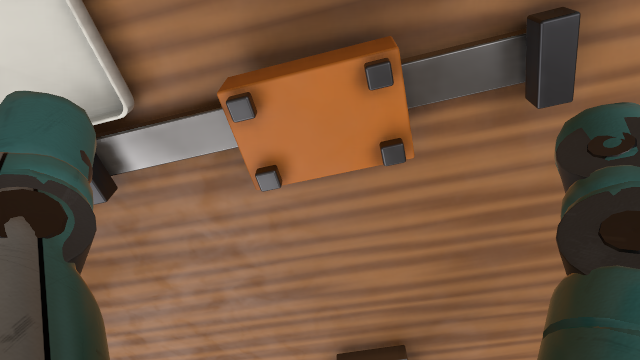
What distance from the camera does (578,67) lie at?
29.0 centimetres

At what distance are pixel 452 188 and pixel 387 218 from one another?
0.064 m

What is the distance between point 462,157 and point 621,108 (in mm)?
246

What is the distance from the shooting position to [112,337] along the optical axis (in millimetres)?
473

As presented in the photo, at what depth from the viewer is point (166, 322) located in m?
0.456

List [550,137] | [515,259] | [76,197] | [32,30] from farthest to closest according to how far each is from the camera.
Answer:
[515,259] → [550,137] → [32,30] → [76,197]

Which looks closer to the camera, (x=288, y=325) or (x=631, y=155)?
(x=631, y=155)

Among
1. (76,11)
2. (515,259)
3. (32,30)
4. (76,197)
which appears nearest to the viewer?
(76,197)

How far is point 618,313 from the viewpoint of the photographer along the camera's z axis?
0.187 feet

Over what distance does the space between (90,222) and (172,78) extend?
0.252m

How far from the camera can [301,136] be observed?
27.2 cm

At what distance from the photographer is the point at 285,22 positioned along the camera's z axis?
10.93 inches

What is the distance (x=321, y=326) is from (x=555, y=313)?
417 mm

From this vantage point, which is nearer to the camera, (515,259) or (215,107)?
(215,107)

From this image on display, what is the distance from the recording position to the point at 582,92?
0.986ft

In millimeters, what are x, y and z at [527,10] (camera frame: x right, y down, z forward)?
(143, -116, 270)

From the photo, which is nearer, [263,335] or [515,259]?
[515,259]

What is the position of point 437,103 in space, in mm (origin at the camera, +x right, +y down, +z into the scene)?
(92, -60, 307)

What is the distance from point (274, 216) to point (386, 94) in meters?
0.170

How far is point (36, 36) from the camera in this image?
0.283 m

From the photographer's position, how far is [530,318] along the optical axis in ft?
1.443

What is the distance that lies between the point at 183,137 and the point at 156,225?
11.2cm

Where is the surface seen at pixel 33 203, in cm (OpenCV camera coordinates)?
(-5.1, 0.4, 7.0)
